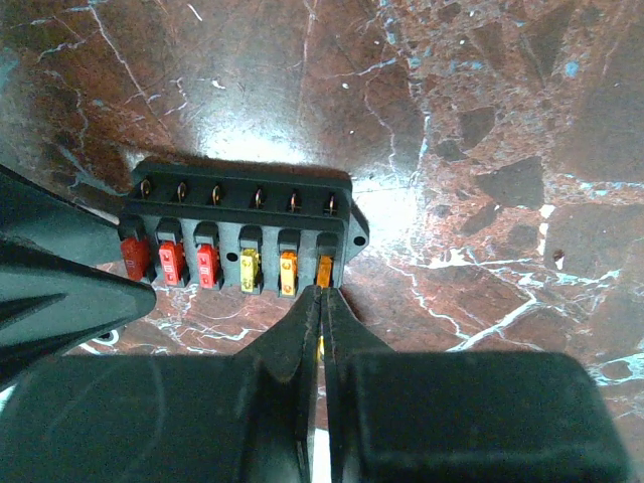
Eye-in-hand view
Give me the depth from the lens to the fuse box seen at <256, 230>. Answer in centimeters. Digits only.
15.1
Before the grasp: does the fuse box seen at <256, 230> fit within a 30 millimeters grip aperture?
no
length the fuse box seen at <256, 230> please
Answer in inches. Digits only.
4.1
